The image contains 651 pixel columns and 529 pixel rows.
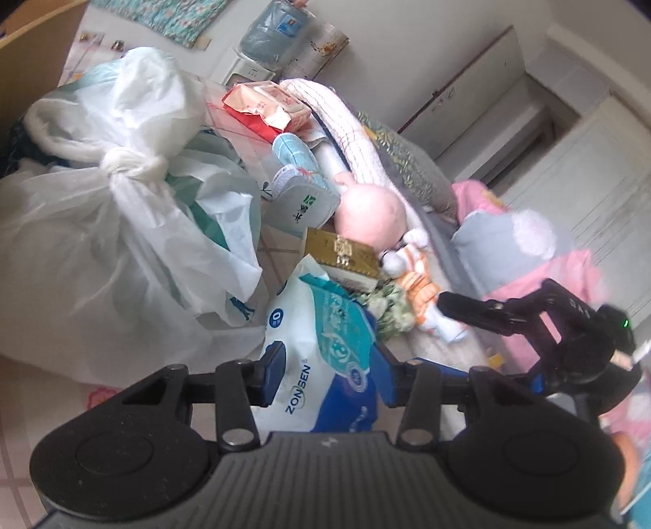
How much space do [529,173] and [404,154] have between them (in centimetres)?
223.2

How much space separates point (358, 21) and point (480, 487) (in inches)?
80.63

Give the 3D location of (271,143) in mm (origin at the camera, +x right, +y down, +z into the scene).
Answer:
(-80, -200, 409)

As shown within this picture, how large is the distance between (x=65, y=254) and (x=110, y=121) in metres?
0.069

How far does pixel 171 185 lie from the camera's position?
0.126 m

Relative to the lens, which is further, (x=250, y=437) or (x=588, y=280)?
(x=588, y=280)

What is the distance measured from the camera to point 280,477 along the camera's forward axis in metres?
0.048

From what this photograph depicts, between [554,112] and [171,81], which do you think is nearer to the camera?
[171,81]

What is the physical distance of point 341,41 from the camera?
4.444 ft

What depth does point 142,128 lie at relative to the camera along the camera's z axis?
108 mm

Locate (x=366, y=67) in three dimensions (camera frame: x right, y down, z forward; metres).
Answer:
(0.263, -1.396, 1.635)

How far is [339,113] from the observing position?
0.494m

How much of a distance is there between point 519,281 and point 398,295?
0.302 m

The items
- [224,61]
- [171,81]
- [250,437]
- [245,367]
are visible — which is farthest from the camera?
[224,61]

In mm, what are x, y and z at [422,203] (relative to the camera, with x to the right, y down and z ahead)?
(191, -155, 577)

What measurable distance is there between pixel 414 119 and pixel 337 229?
7.328 ft

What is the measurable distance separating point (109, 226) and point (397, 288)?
0.261 m

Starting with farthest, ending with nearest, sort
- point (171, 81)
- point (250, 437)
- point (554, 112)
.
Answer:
point (554, 112) > point (171, 81) > point (250, 437)

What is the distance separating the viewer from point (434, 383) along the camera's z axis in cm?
8.5

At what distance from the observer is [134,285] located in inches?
4.30

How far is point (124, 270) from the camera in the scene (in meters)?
0.104

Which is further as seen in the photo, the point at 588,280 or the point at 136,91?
the point at 588,280

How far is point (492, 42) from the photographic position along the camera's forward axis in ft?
5.263
